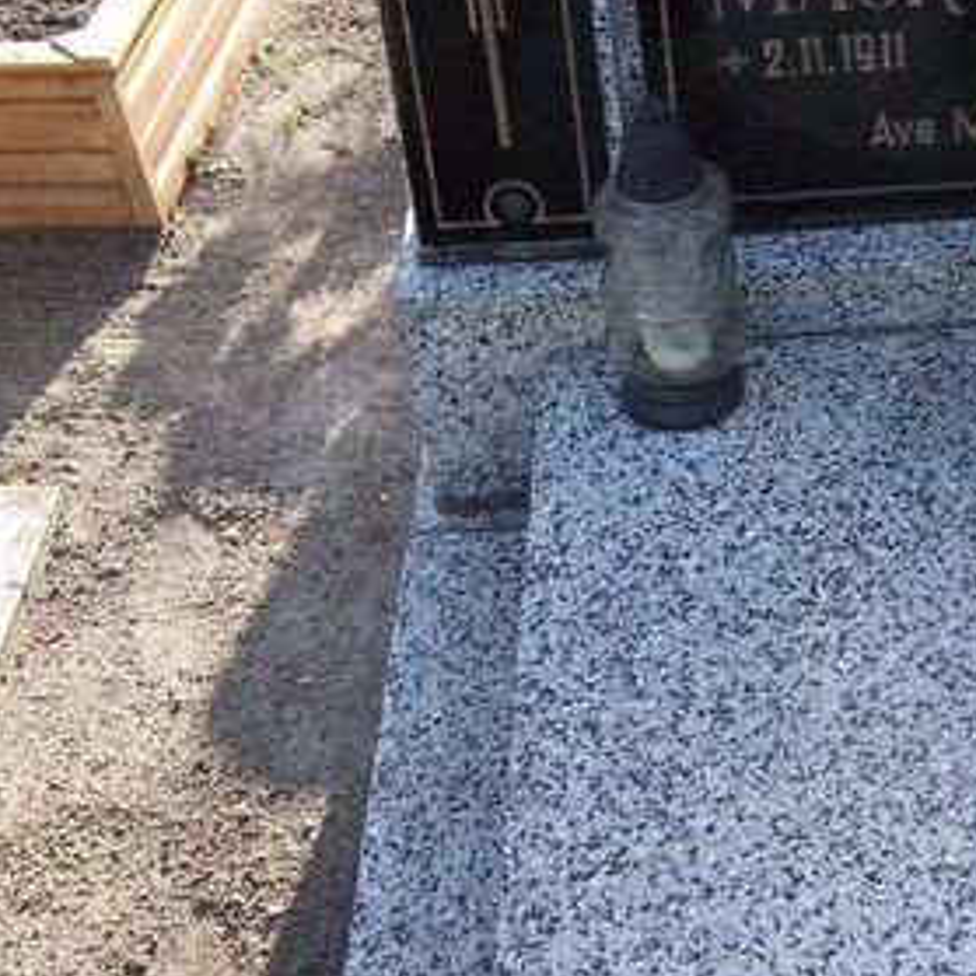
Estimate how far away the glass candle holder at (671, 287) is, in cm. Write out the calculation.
Opposite edges: (656, 101), (683, 432)
Actual span ~ 27.8 cm
Apparent span = sqrt((683 - 656)**2 + (432 - 101)**2) = 332 px
Focal length ~ 2130 px
Distance from the camera = focal length * actual span / apparent span = 2130 * 27.8 / 332 = 178.4 cm
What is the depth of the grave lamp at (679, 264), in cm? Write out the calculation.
Opposite edges: (655, 100), (681, 430)
Actual span ~ 27.7 cm
Apparent span = sqrt((681 - 655)**2 + (430 - 100)**2) = 331 px
Distance from the camera = focal length * actual span / apparent span = 2130 * 27.7 / 331 = 178.3 cm
